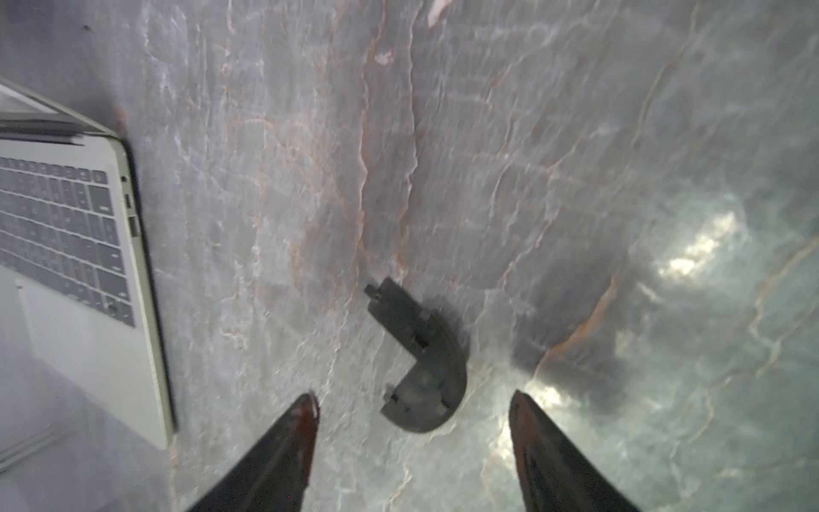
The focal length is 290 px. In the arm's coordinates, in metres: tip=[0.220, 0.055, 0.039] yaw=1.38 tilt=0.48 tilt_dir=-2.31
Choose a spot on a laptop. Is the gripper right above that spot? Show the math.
Laptop: at (78, 315)
Where the gripper would land: (438, 368)
Offset right in the image: about -0.311 m
Offset up in the image: about -0.036 m (measured parallel to the ground, though from here the point appears above the landing spot)
Image right, in the arm's axes = (cos(yaw), sin(yaw)) = (cos(1.38), sin(1.38)) = (0.190, 0.982)
Image up, in the arm's axes = (-sin(yaw), cos(yaw)) = (-0.982, 0.190)
Move = offset right * image right + offset up * image up = -0.311 * (0.190, 0.982) + (-0.036) * (-0.982, 0.190) = (-0.024, -0.312) m
Target = tip + move = (0.220, 0.055) + (-0.024, -0.312) = (0.196, -0.257) m
Distance to move = sqrt((-0.024)^2 + (-0.312)^2) = 0.313 m
Lined up (within 0.02 m)? 0.313 >= 0.02, so no
